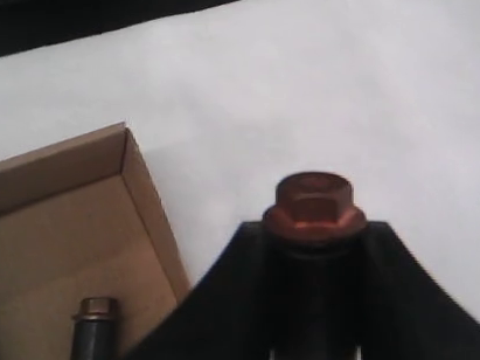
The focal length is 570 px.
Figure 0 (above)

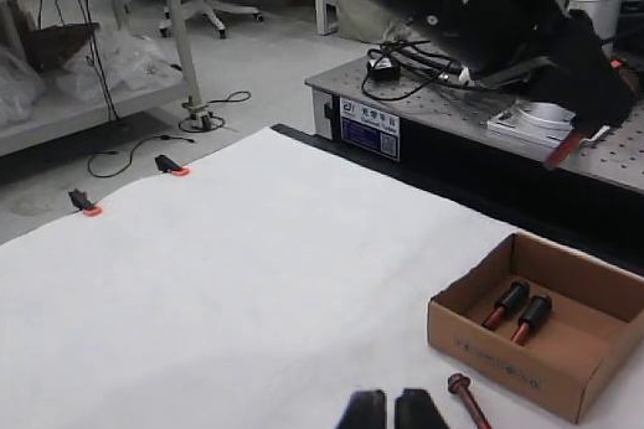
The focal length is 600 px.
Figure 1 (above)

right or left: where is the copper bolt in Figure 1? right
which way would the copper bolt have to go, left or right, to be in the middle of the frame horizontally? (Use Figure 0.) left
